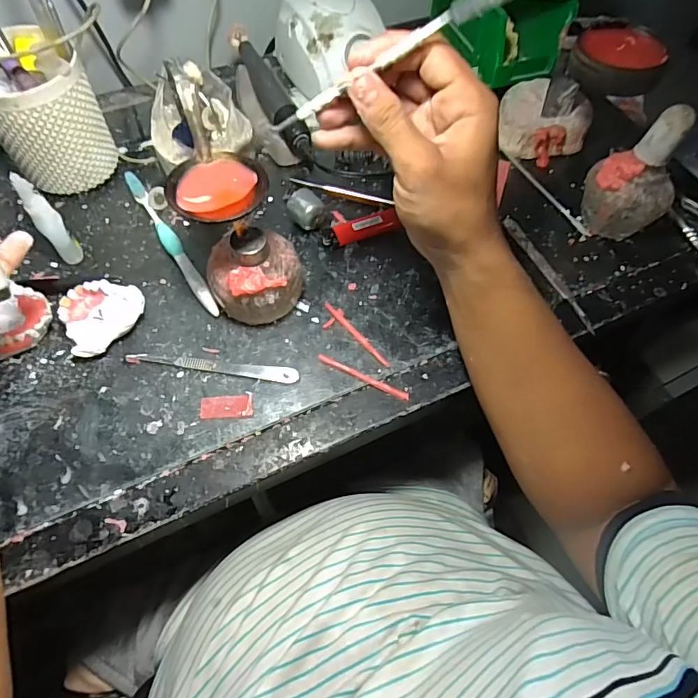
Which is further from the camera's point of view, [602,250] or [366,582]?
[602,250]

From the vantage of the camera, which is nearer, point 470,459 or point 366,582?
point 366,582

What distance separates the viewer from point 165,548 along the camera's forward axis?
44.7 cm

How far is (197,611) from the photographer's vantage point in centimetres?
36.1

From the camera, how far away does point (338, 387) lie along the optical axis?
38.3cm

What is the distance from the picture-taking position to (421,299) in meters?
0.423

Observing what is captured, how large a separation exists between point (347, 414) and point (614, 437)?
19.0 centimetres

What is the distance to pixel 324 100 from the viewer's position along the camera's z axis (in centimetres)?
28.5

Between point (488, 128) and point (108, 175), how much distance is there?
0.375 meters

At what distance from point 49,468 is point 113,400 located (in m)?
0.063

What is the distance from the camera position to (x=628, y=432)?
32.8 cm

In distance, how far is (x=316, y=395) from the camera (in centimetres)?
38.0

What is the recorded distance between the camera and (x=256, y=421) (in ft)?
1.206

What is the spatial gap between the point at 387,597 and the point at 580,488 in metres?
0.152

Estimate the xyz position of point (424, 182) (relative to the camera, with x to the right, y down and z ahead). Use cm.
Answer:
(4.3, -9.5, 27.1)

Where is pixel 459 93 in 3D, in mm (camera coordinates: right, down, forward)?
(64, -147, 273)

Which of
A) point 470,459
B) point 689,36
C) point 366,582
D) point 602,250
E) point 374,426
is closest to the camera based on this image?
point 366,582

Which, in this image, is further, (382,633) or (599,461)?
(599,461)

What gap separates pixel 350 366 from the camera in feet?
1.274

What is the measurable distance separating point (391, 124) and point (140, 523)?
1.008 ft

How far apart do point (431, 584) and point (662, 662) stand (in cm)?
13.3

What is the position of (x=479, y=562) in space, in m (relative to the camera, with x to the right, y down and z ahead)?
(0.100, 0.164, 0.364)

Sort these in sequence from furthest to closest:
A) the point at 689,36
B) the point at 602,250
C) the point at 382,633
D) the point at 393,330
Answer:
the point at 689,36 > the point at 602,250 > the point at 393,330 > the point at 382,633
